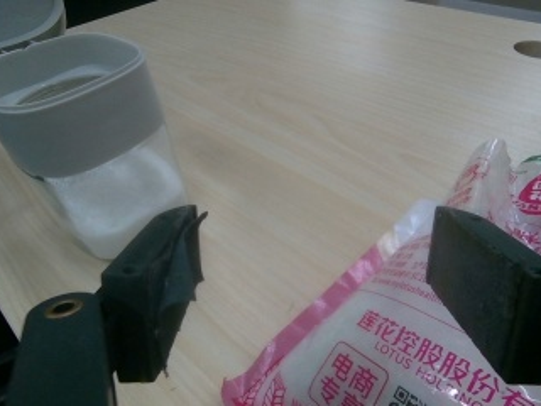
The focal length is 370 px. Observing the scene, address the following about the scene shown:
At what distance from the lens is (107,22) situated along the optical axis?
1.803 ft

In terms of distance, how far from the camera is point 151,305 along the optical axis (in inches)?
2.61

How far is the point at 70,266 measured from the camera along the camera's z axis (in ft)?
0.737

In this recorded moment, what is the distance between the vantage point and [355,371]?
12.6cm

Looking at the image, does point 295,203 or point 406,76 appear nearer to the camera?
point 295,203

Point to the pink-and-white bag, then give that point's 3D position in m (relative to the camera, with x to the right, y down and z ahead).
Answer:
[430,322], at (0.055, 0.041, 0.124)

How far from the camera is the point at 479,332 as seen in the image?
7.7 centimetres

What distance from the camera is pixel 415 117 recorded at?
0.312 meters

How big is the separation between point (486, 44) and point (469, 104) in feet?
0.457

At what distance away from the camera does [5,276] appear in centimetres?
22.3

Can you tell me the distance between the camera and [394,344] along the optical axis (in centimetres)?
12.4

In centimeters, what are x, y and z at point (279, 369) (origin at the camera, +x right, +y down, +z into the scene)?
(0.4, 6.7, 14.8)

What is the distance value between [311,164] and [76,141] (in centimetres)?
16.2

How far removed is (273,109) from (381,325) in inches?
9.72

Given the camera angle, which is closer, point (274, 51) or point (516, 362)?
point (516, 362)

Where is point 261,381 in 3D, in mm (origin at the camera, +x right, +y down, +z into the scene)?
(-4, 74, 152)

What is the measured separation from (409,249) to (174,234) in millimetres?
111

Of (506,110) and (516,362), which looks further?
(506,110)
